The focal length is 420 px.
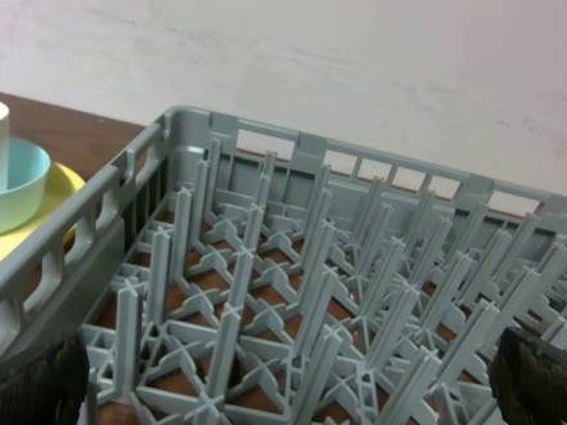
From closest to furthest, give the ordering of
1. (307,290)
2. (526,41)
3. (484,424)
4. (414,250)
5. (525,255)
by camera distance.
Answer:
(484,424) → (307,290) → (414,250) → (525,255) → (526,41)

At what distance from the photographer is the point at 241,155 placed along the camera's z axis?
0.438 meters

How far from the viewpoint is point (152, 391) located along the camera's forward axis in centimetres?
23.9

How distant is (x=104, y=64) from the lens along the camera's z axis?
22.59 inches

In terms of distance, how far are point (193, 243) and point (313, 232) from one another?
113 mm

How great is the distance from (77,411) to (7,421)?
0.022 metres

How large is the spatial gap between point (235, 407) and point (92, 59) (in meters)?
0.522

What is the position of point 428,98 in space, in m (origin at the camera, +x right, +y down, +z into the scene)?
(0.198, -0.155, 0.564)

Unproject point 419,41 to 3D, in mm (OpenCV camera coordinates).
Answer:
(175, -220, 531)

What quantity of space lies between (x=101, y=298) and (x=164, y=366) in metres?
0.072

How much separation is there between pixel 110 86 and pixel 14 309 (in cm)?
46.6

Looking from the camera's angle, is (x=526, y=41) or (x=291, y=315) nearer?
(x=291, y=315)

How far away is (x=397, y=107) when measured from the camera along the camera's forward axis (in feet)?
1.879

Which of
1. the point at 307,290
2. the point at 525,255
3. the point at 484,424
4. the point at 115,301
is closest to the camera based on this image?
the point at 484,424

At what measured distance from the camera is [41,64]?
1.904ft

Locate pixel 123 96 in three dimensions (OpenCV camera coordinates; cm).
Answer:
(-23.0, -16.7, 59.4)

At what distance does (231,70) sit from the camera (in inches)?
22.26

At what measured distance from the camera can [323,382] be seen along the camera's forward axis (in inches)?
9.05

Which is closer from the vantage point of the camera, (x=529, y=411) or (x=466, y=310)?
(x=529, y=411)

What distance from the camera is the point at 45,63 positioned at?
579 millimetres

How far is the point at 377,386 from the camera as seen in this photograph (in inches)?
11.39

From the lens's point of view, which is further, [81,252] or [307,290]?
[307,290]
